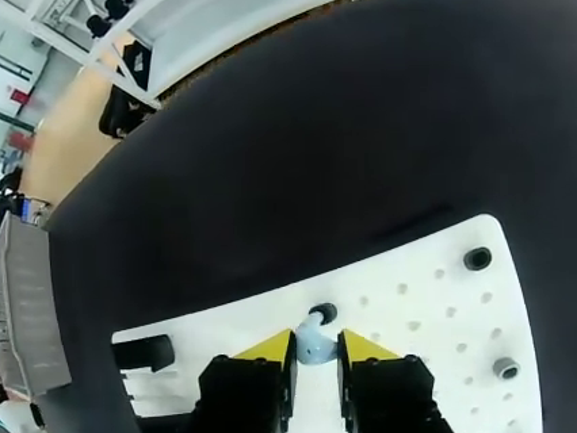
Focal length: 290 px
How far does the camera sit from the small blue earbud located at (312, 343)? A rough figure will do.
=> 4in
How far does the camera sit from the point at (191, 384)? A rough figure will do.
=> 6in
How far does the camera sit from the point at (285, 256)? A rough figure will do.
=> 6in
How far does the camera sit from the point at (313, 192)? A rough figure will do.
=> 6in
How far does the camera sit from the point at (447, 30)? A rough figure will do.
=> 6in
